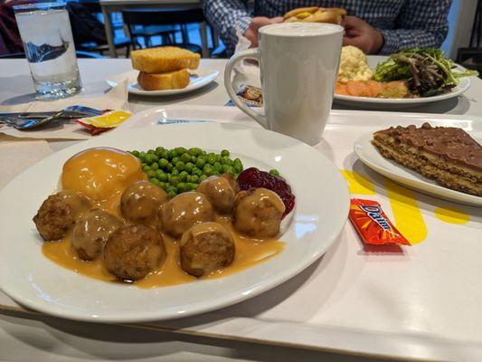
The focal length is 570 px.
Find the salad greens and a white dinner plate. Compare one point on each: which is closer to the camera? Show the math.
Salad greens: pixel (421, 71), depth ≈ 81.0 cm
White dinner plate: pixel (401, 100), depth ≈ 73.0 cm
Comparison: 73.0 < 81.0
Closer: white dinner plate
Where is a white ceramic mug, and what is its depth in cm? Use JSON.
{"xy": [294, 77], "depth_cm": 60.7}
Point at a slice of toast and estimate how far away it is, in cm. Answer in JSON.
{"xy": [164, 60], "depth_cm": 82.8}
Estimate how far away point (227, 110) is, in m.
0.735
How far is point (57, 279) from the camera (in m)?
0.460
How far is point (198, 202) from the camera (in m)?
0.497
